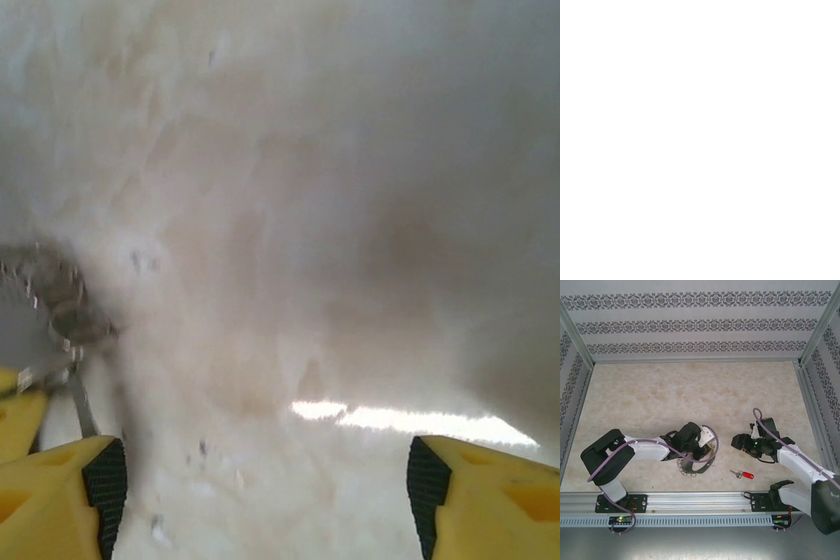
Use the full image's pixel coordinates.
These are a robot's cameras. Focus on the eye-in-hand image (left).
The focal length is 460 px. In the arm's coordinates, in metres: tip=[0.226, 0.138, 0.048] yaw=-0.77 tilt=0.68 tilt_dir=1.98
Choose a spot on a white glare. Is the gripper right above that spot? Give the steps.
White glare: pixel (403, 416)
Going straight down, the gripper lands at: (356, 389)
Offset right in the picture ≈ 0.013 m
Offset up in the picture ≈ -0.005 m
Picture right, in the arm's axes = (cos(yaw), sin(yaw)) = (cos(-0.77), sin(-0.77)) = (0.718, -0.696)
Picture up, in the arm's axes = (-sin(yaw), cos(yaw)) = (0.696, 0.718)
Move = offset right × picture right + offset up × picture up = 0.013 × (0.718, -0.696) + (-0.005) × (0.696, 0.718) = (0.006, -0.013) m
New position = tip + move = (0.226, 0.138) + (0.006, -0.013) = (0.232, 0.125) m
Distance to move = √(0.006² + (-0.013)²) = 0.014 m
Lined up (within 0.02 m)? 0.014 < 0.02, so yes
